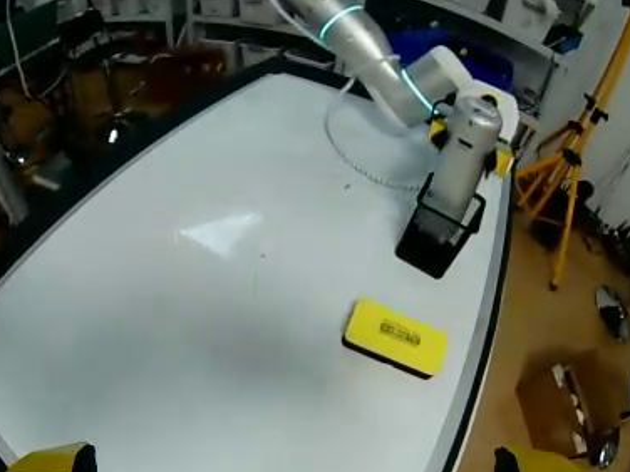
The surface at (191, 102) — depth?
1. 1368mm
2. 665mm
Answer: 2.
Could you estimate how far the surface at (352, 133) is from the camera?
1. 642mm
2. 304mm
Answer: 1.
Where along the depth axis is the surface at (144, 427), counting from the camera?
1. 170mm
2. 269mm
3. 669mm
4. 424mm
Answer: 2.
From the surface at (325, 250), how far is the surface at (352, 133)?
1. 495mm
2. 296mm
Answer: 2.
What distance separates the surface at (144, 427) from the surface at (119, 101)?
1. 2056mm
2. 1084mm
Answer: 1.
Distance of the surface at (119, 101) from the lens?
1. 1767mm
2. 1219mm
Answer: 1.
